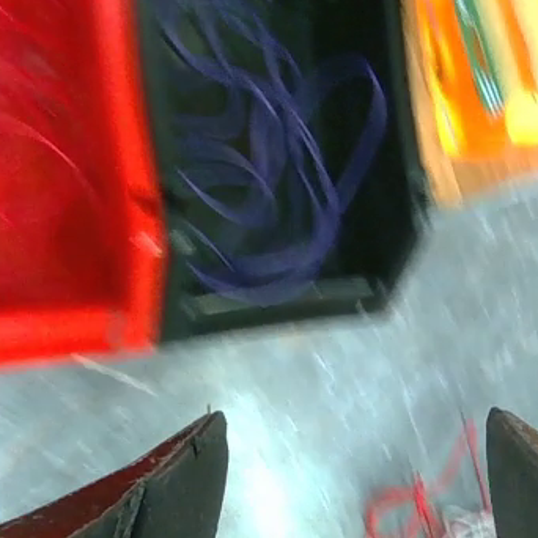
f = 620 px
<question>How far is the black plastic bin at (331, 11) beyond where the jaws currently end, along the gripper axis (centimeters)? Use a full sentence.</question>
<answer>Measured along the approach axis, the fingertips are short of the black plastic bin at (331, 11) by 24.7 centimeters.</answer>
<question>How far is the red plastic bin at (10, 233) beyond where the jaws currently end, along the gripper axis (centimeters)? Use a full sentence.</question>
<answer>Measured along the approach axis, the fingertips are short of the red plastic bin at (10, 233) by 12.8 centimeters.</answer>
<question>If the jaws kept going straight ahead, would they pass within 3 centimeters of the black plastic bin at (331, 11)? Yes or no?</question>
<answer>Yes</answer>
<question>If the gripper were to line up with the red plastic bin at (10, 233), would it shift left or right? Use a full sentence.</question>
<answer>With respect to the fingers, the red plastic bin at (10, 233) is located on the left.</answer>
